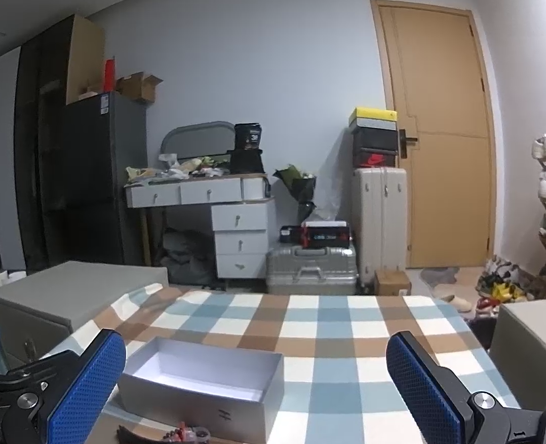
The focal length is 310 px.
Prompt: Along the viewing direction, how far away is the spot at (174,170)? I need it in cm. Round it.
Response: 193 cm

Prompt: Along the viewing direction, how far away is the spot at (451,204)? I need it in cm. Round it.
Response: 209 cm

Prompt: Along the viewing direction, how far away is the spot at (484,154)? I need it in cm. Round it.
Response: 198 cm

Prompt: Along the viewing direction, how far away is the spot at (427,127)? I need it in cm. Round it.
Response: 204 cm

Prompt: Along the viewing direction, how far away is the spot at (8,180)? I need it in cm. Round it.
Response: 215 cm

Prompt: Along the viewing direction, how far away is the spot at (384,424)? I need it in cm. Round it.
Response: 28 cm

